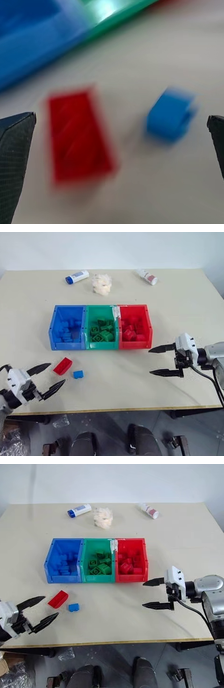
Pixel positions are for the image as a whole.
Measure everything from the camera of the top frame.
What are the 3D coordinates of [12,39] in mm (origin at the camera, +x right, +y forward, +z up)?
(-69, 175, 51)

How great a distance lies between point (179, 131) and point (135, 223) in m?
0.06

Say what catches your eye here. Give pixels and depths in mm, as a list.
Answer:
- red block [80, 136]: 141 mm

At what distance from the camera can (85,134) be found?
0.14 meters

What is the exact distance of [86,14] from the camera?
8.18 inches

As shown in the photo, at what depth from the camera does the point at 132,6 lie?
0.787 ft

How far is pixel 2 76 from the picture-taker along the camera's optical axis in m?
0.17

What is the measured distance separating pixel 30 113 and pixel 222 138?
7.1 centimetres

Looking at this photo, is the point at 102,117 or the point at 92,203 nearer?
the point at 92,203

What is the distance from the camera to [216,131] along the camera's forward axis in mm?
98

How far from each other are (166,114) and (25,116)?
0.09 meters

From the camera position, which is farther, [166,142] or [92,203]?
[166,142]

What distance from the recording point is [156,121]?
15.4 cm

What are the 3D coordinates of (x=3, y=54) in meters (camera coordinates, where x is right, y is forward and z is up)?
(-0.075, 0.172, 0.040)

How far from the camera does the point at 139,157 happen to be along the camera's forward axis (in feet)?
0.48

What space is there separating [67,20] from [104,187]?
133mm

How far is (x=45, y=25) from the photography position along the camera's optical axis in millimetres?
189
